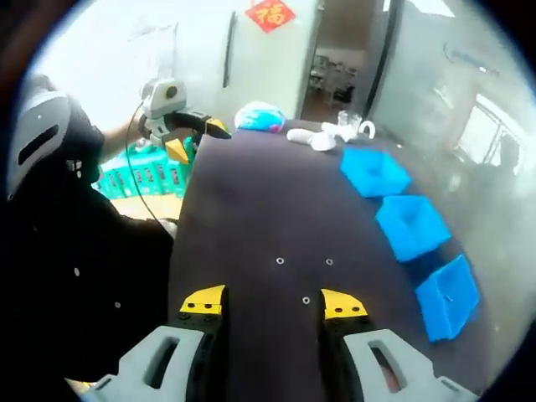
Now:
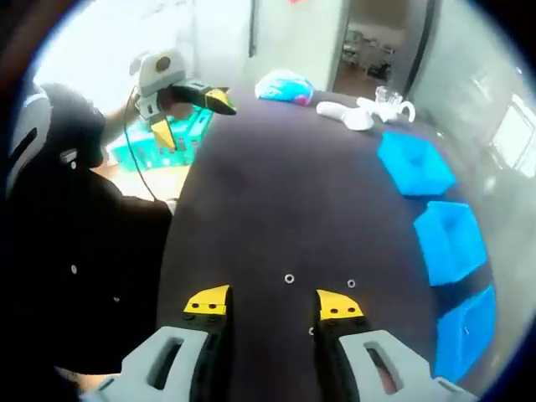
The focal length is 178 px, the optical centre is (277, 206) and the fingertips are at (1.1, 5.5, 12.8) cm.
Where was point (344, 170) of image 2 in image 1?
[313, 182]
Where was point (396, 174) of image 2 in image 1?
[356, 181]
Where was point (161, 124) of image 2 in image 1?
[174, 142]
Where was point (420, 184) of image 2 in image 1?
[378, 187]
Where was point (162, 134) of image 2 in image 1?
[176, 149]
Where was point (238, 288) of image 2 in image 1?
[234, 288]
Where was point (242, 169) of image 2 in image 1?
[233, 184]
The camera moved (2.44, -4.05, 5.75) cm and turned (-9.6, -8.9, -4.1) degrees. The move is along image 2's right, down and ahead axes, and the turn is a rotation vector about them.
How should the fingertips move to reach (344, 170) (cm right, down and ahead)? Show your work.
Match in image 1: (313, 182)
Lens distortion: too large to triangulate
Depth ≈ 26.8 cm
Right of the camera ≈ 10.8 cm
Down from the camera ≈ -5.8 cm
From the fingertips = (right, down, depth) - fingertips = (10.8, -5.8, 26.8) - (1.1, 5.5, 12.8) = (9.7, -11.3, 14.0) cm
Between the fingers? no
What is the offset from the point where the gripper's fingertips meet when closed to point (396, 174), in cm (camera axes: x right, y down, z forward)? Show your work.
Match in image 1: (356, 181)
Lens distortion: too large to triangulate
Depth ≈ 25.7 cm
Right of the camera ≈ 20.8 cm
Down from the camera ≈ -5.6 cm
From the fingertips = (right, down, depth) - fingertips = (20.8, -5.6, 25.7) - (1.1, 5.5, 12.8) = (19.7, -11.1, 12.9) cm
Between the fingers? no
